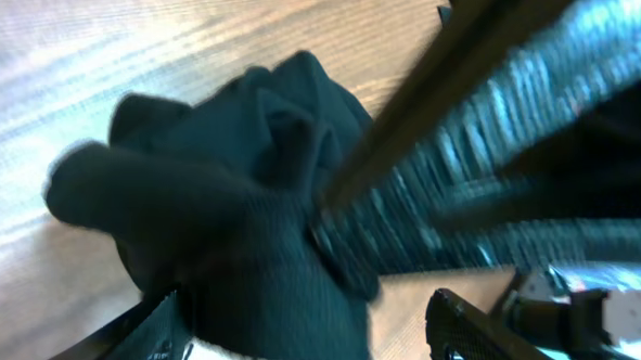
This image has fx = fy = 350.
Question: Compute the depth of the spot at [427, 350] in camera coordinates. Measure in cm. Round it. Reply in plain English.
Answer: Estimated at 43 cm.

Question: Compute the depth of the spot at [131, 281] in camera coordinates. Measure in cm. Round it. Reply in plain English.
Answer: Estimated at 27 cm.

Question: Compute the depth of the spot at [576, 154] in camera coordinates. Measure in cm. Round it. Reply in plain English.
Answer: Estimated at 6 cm.

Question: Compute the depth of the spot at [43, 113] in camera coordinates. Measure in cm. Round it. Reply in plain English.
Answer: Estimated at 26 cm.

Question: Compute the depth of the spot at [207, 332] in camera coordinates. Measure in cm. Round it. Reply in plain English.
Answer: Estimated at 9 cm.

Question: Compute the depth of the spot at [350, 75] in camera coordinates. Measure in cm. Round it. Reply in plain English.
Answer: Estimated at 45 cm.

